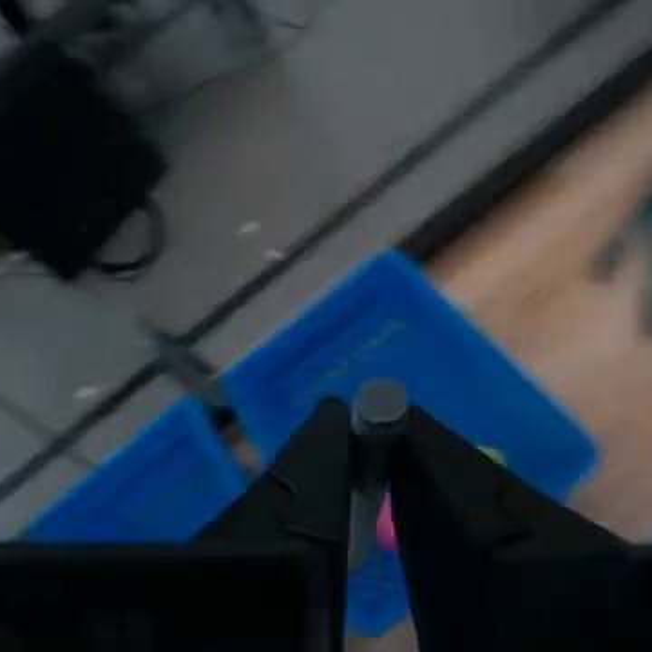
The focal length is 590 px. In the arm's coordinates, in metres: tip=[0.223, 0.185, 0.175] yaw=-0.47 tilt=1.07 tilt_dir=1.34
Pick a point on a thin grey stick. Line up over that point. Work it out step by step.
Thin grey stick: pixel (375, 415)
Going straight down, the gripper lands at: (532, 630)
Error right in the image ≈ 0.006 m (measured in the arm's xy plane; from this camera angle, the point appears left of the landing spot)
Error up in the image ≈ -0.008 m (measured in the arm's xy plane; from this camera angle, the point appears above the landing spot)
Image right, in the arm's axes = (cos(yaw), sin(yaw)) = (cos(-0.47), sin(-0.47)) = (0.892, -0.453)
Image up, in the arm's axes = (-sin(yaw), cos(yaw)) = (0.453, 0.892)
Move = error right × image right + error up × image up = 0.006 × (0.892, -0.453) + (-0.008) × (0.453, 0.892) = (0.002, -0.010) m
Goal = tip + move = (0.223, 0.185) + (0.002, -0.010) = (0.225, 0.175) m
Distance to move = √(0.002² + (-0.010)²) = 0.010 m
Lined up to begin with (within 0.02 m)? 0.010 < 0.02, so yes
